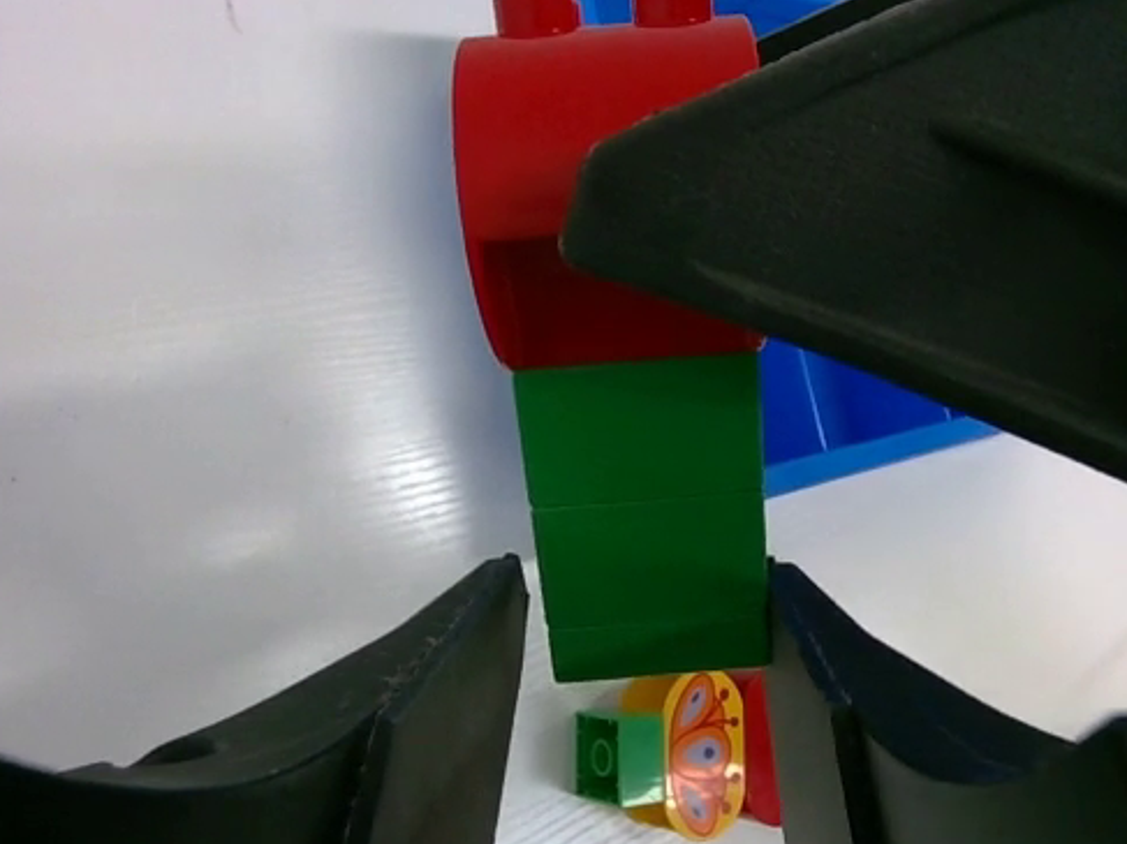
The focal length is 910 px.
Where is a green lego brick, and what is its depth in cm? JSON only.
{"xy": [665, 426], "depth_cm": 12.1}
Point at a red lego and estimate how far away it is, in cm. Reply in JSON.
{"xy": [547, 86], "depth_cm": 9.8}
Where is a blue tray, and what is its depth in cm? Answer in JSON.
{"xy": [804, 396], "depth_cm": 36.2}
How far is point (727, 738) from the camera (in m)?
0.346
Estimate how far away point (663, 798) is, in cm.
32.6
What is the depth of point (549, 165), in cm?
9.8
